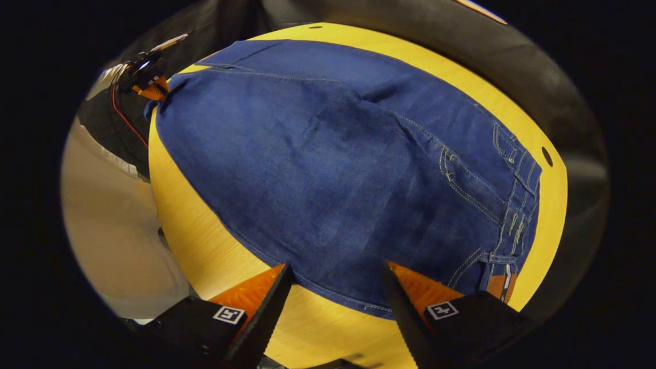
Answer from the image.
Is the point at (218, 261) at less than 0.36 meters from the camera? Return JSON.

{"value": true}

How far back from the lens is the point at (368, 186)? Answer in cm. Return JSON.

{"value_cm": 16.2}

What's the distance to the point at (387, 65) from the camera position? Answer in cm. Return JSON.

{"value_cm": 23.3}

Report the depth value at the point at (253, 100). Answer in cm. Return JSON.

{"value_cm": 20.8}

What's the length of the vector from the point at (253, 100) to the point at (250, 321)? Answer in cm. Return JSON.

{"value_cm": 25.7}

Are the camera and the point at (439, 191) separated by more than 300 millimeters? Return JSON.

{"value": false}

